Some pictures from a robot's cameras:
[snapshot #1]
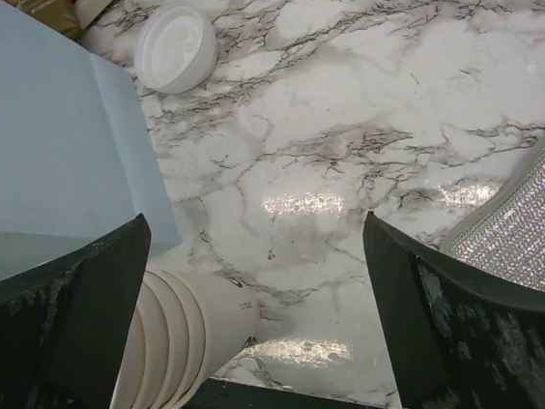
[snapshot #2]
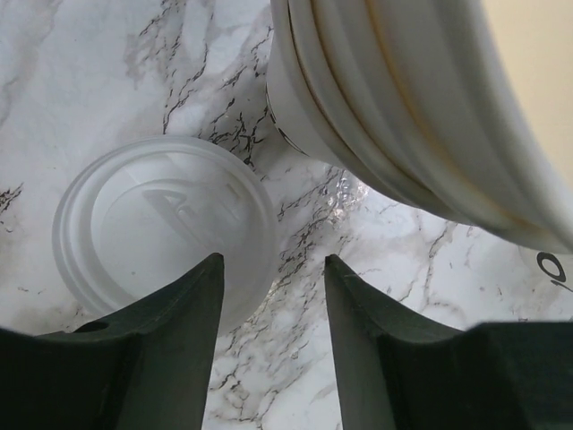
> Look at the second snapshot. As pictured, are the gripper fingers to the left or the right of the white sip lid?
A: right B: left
A
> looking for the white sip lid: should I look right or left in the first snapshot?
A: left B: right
A
